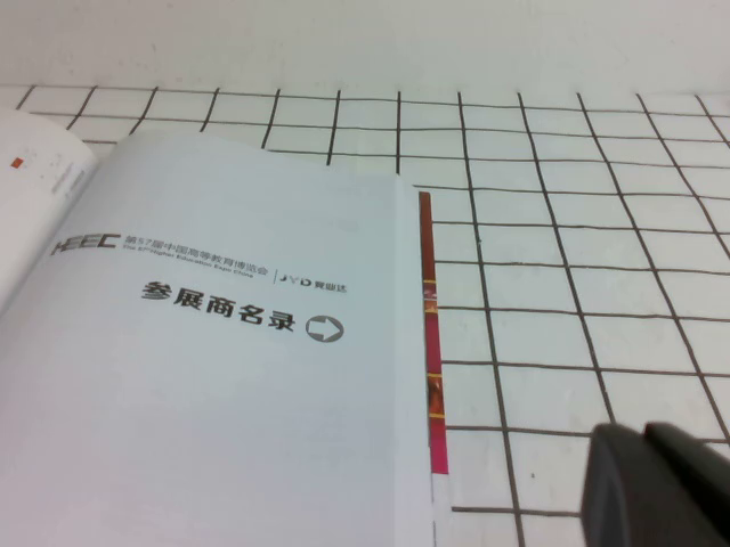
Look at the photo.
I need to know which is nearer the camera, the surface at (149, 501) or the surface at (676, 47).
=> the surface at (149, 501)
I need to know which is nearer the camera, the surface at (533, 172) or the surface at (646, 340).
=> the surface at (646, 340)
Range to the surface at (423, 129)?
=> about 51.2 centimetres
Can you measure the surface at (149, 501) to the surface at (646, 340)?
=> about 24.6 centimetres
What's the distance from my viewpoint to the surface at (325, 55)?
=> about 53.7 centimetres
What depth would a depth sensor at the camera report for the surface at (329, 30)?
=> about 52.4 centimetres
